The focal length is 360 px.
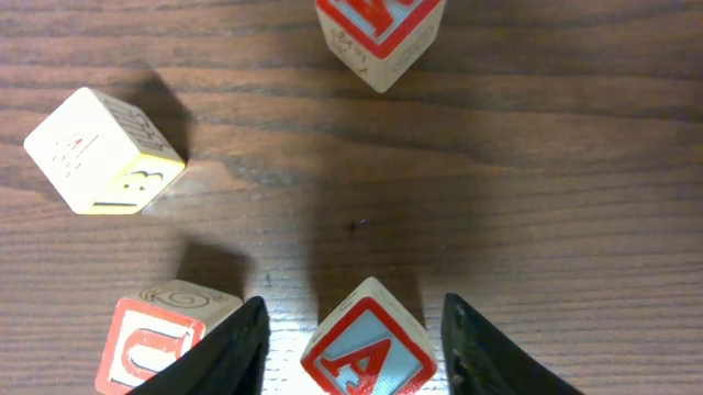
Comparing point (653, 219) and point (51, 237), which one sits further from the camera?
point (51, 237)

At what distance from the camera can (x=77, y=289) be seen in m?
0.143

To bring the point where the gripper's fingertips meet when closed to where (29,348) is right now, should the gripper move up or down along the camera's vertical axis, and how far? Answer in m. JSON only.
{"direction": "down", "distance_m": 0.027}

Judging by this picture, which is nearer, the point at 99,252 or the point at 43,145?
the point at 43,145

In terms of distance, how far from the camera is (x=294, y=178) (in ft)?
0.448

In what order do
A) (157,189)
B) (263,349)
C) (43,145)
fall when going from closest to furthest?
(263,349) → (43,145) → (157,189)

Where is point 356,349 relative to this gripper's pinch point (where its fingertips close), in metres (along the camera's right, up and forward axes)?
(0.003, -0.009, 0.006)

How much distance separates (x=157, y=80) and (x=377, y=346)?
131 millimetres

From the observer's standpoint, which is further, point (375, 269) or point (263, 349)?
point (375, 269)

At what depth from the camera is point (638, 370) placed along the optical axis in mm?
122

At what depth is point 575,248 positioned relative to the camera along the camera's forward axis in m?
0.126

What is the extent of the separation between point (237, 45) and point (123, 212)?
7.8 cm

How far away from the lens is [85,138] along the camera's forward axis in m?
0.113

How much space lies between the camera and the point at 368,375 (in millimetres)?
99

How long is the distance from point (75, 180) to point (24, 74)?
7.8 centimetres

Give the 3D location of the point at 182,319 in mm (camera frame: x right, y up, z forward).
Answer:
(-50, -38, 108)

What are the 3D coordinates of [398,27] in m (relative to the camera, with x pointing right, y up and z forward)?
(0.015, 0.050, 0.105)

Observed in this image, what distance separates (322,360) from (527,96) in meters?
0.115

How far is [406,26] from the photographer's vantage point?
105 millimetres

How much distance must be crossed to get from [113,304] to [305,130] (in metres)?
0.104

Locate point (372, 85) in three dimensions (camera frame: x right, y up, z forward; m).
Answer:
(0.009, 0.041, 0.131)

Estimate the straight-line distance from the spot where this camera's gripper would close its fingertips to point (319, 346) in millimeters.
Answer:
14

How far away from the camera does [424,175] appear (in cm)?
13.2

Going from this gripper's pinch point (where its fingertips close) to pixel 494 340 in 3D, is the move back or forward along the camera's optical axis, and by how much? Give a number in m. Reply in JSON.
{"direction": "back", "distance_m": 0.025}

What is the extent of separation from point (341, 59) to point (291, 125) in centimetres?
3.1

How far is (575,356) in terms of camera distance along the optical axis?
0.124 metres

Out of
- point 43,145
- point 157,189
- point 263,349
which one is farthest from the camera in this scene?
point 157,189
